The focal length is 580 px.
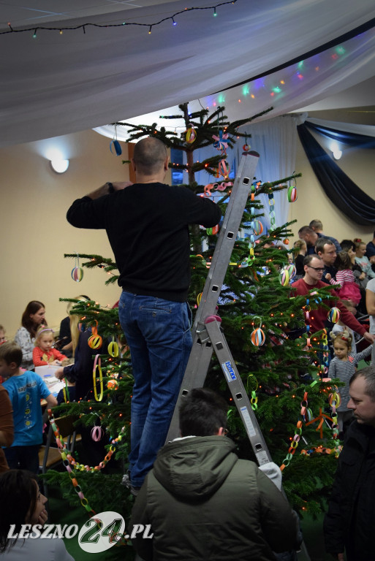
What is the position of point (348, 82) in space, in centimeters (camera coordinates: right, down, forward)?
(104, -127, 373)

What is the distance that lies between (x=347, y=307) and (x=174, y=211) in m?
3.54

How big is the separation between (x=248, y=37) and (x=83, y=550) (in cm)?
315

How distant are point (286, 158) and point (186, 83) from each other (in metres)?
7.23

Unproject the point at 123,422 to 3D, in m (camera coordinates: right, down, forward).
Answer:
(-0.36, 0.80, 3.26)

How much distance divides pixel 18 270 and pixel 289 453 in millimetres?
4962

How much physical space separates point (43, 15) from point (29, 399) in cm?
251

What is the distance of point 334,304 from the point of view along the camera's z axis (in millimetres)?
5227

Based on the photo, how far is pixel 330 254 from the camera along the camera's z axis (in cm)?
666

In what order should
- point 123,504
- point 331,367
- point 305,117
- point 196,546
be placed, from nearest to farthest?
point 196,546
point 123,504
point 331,367
point 305,117

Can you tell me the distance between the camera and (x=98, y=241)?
8266mm

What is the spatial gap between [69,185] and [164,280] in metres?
5.71

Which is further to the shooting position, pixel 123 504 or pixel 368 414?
pixel 123 504

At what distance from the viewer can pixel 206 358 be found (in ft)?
8.24

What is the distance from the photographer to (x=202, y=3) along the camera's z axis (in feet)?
8.85

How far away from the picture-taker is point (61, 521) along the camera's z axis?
4.15m

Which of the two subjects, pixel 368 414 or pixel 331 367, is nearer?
pixel 368 414

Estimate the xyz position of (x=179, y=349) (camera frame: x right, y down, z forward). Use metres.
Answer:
(-0.04, 0.30, 2.54)

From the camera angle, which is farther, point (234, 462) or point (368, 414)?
point (368, 414)

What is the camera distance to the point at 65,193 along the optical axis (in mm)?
7754

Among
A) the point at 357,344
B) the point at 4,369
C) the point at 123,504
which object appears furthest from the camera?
the point at 357,344

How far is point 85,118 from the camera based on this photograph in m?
3.03

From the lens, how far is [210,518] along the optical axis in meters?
1.83
